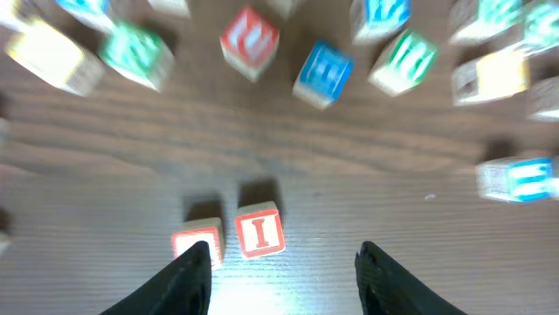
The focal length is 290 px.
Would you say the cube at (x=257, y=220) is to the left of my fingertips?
Yes
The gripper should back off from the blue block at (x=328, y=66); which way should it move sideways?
Left
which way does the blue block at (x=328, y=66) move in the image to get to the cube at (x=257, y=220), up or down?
Down
